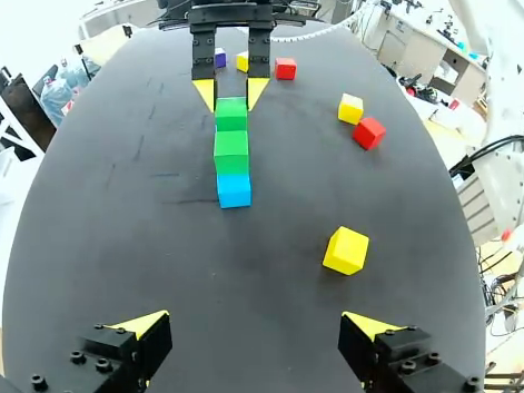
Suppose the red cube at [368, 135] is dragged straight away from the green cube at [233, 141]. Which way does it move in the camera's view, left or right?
right
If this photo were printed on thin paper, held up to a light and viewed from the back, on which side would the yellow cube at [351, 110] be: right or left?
left
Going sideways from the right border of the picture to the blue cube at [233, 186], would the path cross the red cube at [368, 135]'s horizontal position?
yes
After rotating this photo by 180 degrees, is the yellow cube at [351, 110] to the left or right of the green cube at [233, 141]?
left
